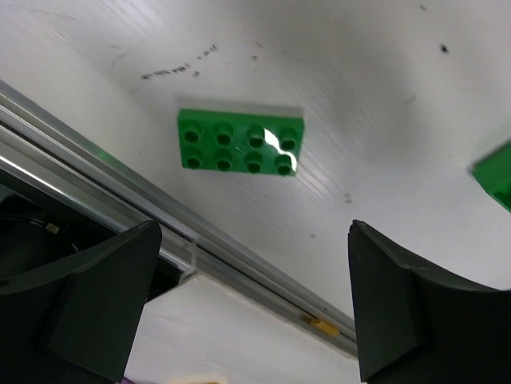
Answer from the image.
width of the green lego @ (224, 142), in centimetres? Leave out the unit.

3.0

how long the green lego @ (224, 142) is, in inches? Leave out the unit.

2.4

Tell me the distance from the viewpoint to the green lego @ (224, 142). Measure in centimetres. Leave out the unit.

15.9

